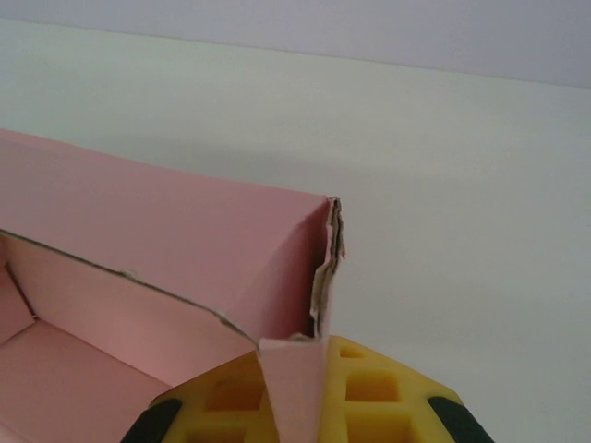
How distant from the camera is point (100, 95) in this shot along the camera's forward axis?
426mm

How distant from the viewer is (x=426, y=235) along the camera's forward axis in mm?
342

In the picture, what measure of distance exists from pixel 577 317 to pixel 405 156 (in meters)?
0.216

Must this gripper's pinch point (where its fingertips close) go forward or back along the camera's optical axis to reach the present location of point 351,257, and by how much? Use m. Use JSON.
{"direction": "forward", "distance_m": 0.233}

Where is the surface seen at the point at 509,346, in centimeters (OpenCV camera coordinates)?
(17.1, 10.2, 28.8)

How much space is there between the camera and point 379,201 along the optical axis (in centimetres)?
36.1

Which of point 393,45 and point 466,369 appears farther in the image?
point 393,45

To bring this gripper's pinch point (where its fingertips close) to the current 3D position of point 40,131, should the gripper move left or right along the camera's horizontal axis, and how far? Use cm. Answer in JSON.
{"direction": "left", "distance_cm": 28.3}

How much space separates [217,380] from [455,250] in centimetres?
31.0

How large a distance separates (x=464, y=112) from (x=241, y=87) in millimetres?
277

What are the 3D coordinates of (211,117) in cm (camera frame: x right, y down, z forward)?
(-10.0, -11.9, 41.6)

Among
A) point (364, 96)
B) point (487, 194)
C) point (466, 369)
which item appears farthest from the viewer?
point (364, 96)

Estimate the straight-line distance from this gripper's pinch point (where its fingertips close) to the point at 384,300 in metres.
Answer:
0.227

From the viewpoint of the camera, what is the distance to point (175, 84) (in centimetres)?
44.3

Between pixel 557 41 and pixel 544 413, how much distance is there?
0.407 metres

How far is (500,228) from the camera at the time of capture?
0.351 meters

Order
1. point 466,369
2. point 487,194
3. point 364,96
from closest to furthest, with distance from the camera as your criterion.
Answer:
point 466,369
point 487,194
point 364,96

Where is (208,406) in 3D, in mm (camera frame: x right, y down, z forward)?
(-16, 33, 64)

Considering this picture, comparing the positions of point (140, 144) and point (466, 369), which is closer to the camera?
point (466, 369)

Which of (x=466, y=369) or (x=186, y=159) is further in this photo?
(x=186, y=159)

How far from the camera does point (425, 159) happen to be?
396 millimetres

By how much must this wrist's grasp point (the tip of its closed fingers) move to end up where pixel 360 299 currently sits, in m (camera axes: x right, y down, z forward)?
(0.052, 0.031, 0.212)

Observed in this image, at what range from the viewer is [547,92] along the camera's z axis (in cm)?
46.9

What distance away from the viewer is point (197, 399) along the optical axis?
0.065 m

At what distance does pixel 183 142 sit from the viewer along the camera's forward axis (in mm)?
393

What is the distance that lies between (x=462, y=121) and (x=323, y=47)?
0.202m

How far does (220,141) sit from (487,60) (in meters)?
0.355
